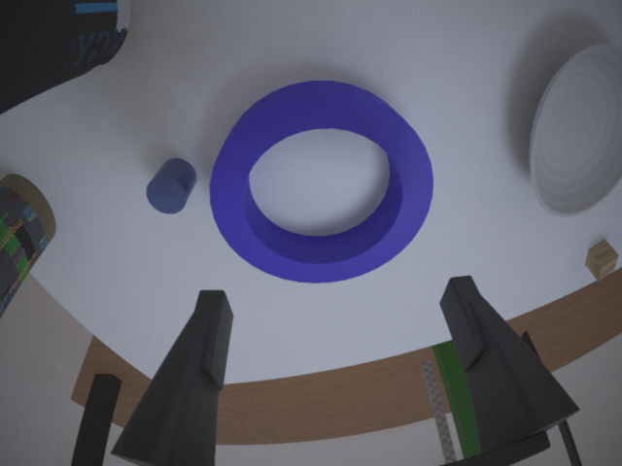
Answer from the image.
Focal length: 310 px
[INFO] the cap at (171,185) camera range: 5.3 in
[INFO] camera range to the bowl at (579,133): 5.4 in
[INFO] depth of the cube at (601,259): 7.9 in
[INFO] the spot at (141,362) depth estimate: 11.4 in
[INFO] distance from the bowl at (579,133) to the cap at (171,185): 9.7 in
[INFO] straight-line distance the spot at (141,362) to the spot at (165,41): 12.7 in
